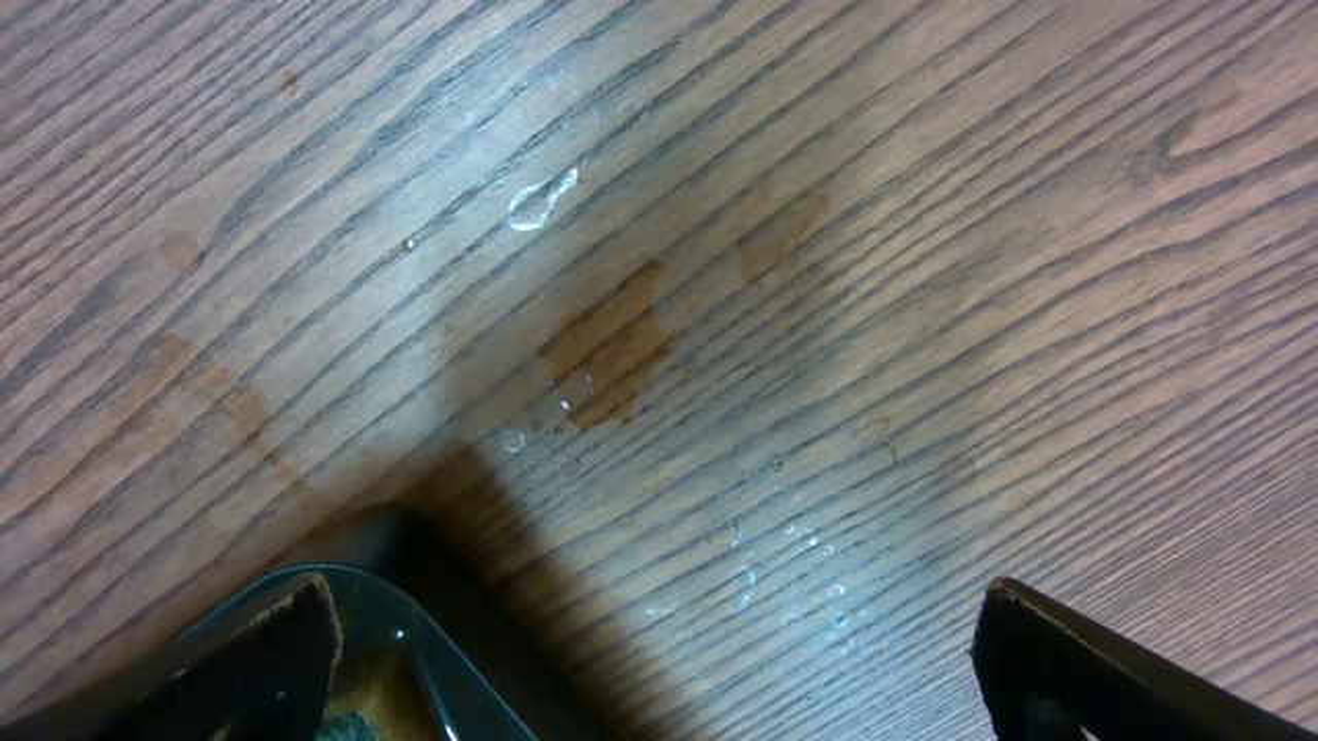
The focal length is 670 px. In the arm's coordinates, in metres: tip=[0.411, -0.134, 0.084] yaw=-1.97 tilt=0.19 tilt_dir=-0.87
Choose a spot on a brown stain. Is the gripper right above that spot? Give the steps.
Brown stain: at (610, 340)
Where the gripper would land: (625, 414)
Gap right in the picture ≈ -0.003 m
Gap up in the picture ≈ 0.020 m
Picture right, in the arm's axes = (cos(yaw), sin(yaw)) = (cos(-1.97), sin(-1.97)) = (-0.389, -0.921)
Picture up, in the arm's axes = (-sin(yaw), cos(yaw)) = (0.921, -0.389)
Move = gap right * picture right + gap up * picture up = -0.003 * (-0.389, -0.921) + 0.020 * (0.921, -0.389) = (0.020, -0.005) m
New position = tip + move = (0.411, -0.134) + (0.020, -0.005) = (0.431, -0.139) m
Length of the move = sqrt(0.020^2 + (-0.005)^2) = 0.021 m
Lined up (within 0.02 m)? 0.021 >= 0.02, so no
